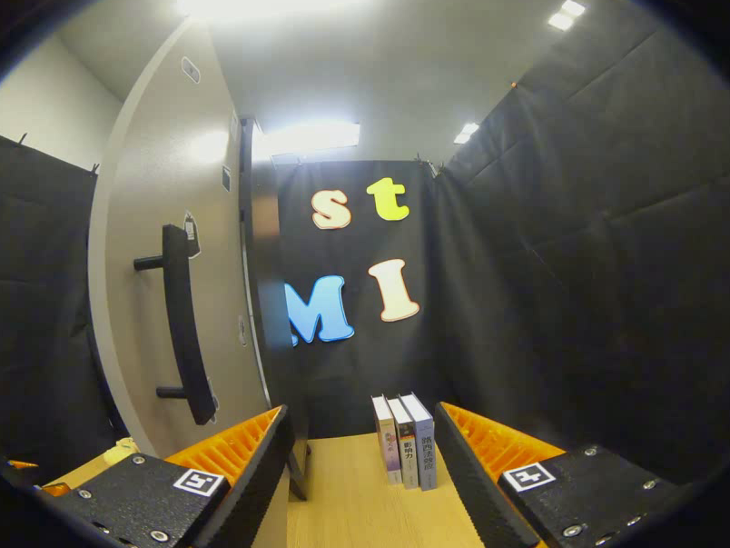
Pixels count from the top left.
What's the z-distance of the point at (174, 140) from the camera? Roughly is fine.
20 centimeters.
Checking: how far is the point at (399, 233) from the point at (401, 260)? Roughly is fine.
15 centimeters.
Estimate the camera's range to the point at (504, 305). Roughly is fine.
95 centimeters.
